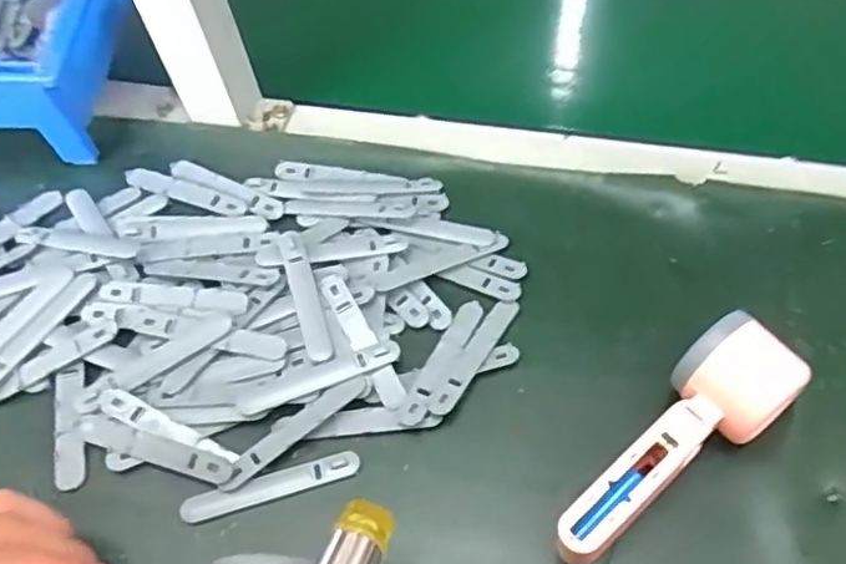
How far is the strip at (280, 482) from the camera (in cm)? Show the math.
Endpoints: (180, 515), (360, 461)
Actual size ≈ 10.4 cm
Apparent size = √((360 - 180)² + (515 - 461)²) = 188 px
Focal length ≈ 720 px
Distance = focal length × actual size / apparent size = 720 × 10.4 / 188 = 39.8 cm
